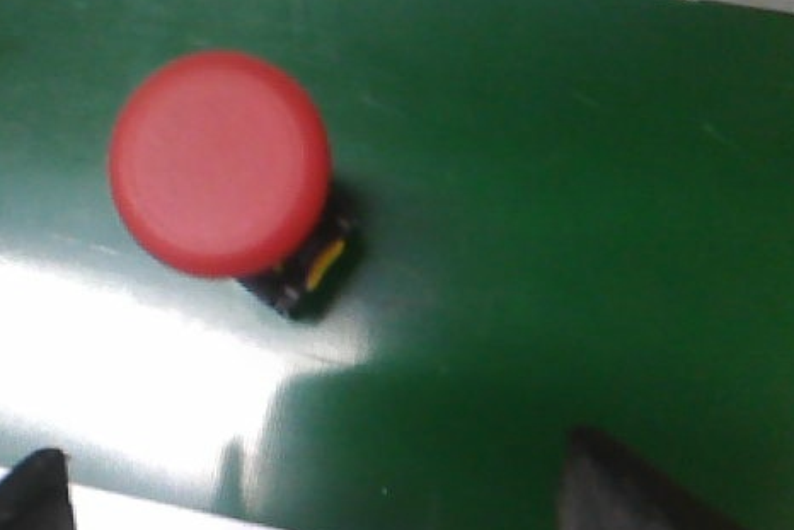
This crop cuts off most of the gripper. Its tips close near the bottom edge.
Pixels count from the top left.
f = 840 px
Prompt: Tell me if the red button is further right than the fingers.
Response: No

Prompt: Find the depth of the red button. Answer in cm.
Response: The distance between the lens and the red button is 13.5 cm.

